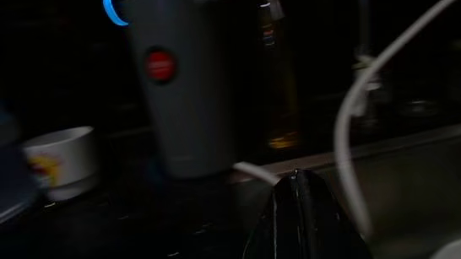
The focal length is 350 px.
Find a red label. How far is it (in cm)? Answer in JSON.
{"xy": [160, 62], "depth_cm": 41.8}
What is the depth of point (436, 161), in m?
0.554
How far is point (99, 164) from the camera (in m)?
0.488
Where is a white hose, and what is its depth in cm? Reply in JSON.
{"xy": [342, 151], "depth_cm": 38.6}
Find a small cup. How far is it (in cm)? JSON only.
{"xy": [62, 157], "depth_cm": 43.9}
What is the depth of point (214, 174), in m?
0.479
